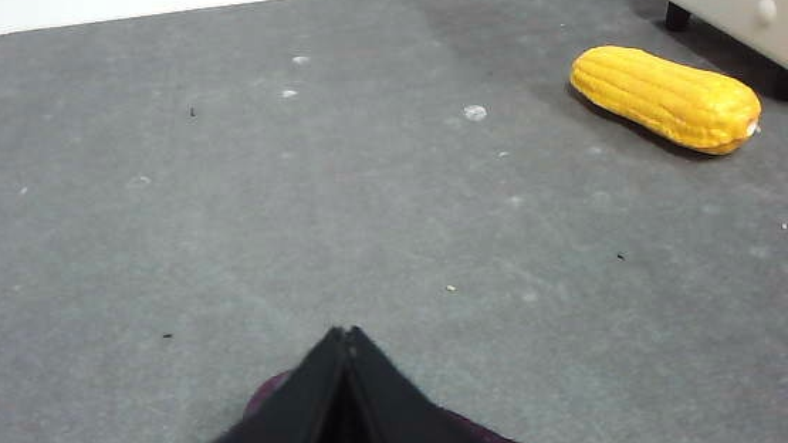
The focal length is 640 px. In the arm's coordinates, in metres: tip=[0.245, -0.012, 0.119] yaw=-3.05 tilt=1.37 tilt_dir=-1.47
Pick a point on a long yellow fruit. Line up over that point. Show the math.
Long yellow fruit: pixel (700, 110)
Spot straight below the gripper: below the image
Offset right in the image ≈ 0.194 m
Offset up in the image ≈ 0.248 m
Image right, in the arm's axes = (cos(yaw), sin(yaw)) = (cos(-3.05), sin(-3.05)) = (-0.996, -0.091)
Image up, in the arm's axes = (-sin(yaw), cos(yaw)) = (0.091, -0.996)
Move = offset right × image right + offset up × image up = 0.194 × (-0.996, -0.091) + 0.248 × (0.091, -0.996) = (-0.171, -0.265) m
Goal = tip + move = (0.245, -0.012) + (-0.171, -0.265) = (0.074, -0.277) m
Distance to move = √((-0.171)² + (-0.265)²) = 0.315 m
Lined up before moving (within 0.02 m)? 0.315 ≥ 0.02, so no
